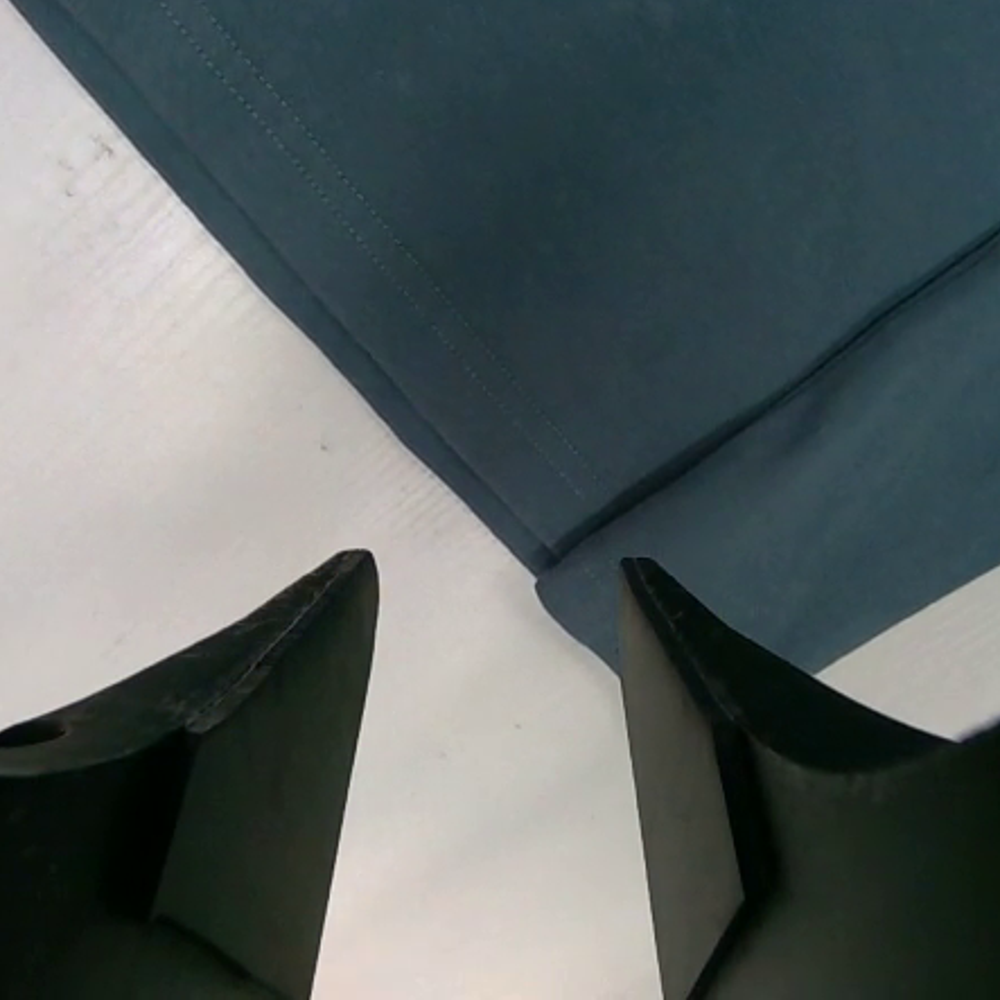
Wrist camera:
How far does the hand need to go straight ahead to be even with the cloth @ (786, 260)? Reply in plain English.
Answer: The forward offset of the cloth @ (786, 260) from the gripper's fingertips along the approach axis is 80 millimetres.
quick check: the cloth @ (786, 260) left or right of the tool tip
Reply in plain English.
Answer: Relative to my fingers, the cloth @ (786, 260) is on my right.
